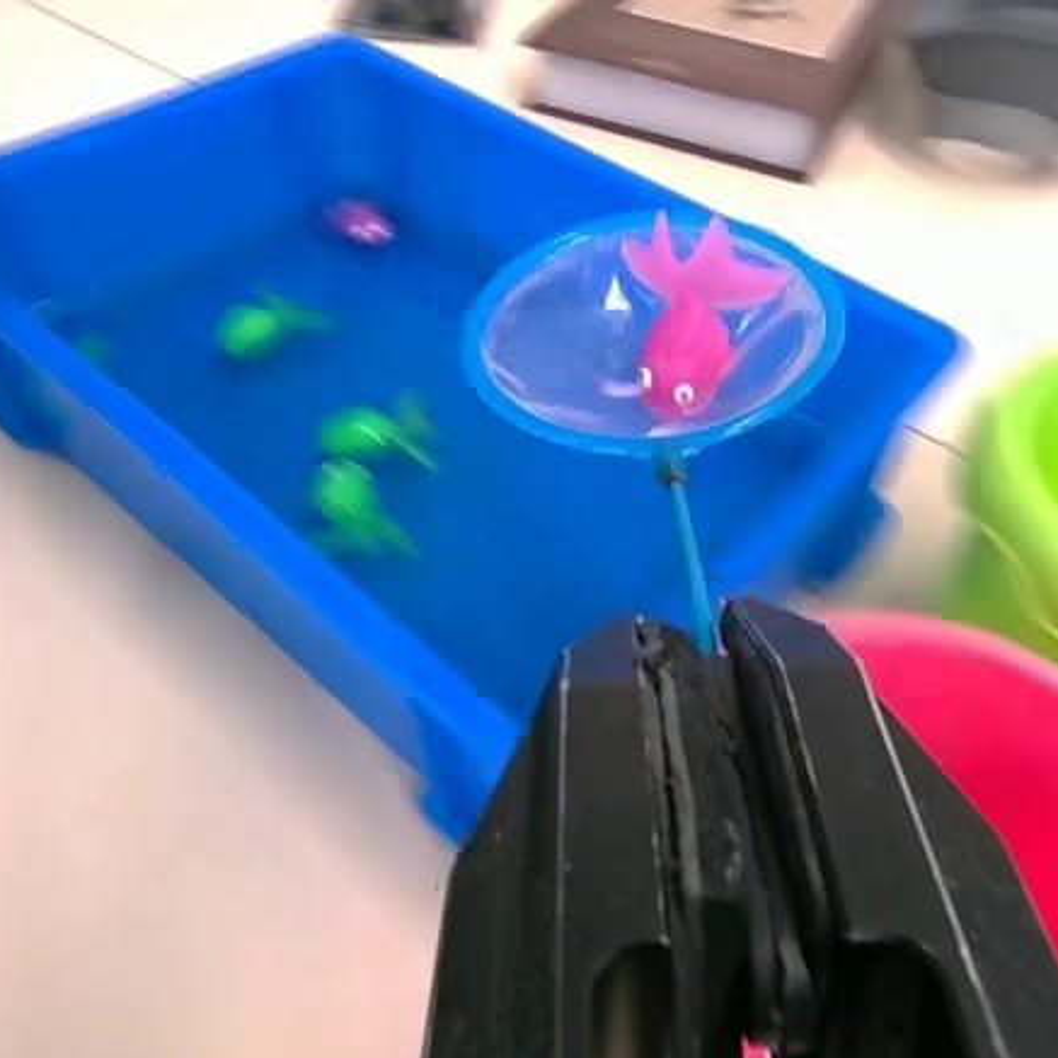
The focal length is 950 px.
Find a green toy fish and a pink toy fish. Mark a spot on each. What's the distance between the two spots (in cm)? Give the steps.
Green toy fish: pixel (253, 328), depth ~ 34.7 cm
Pink toy fish: pixel (688, 349), depth ~ 19.1 cm
Gap across the image ~ 15.7 cm
Depth gap = 34.7 - 19.1 = 15.6 cm
Straight-line distance = sqrt(gap across the image**2 + depth gap**2) = sqrt(15.7**2 + 15.6**2) = 22.1 cm
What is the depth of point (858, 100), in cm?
52.7
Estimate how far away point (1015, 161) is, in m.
0.51
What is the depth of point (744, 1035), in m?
0.06
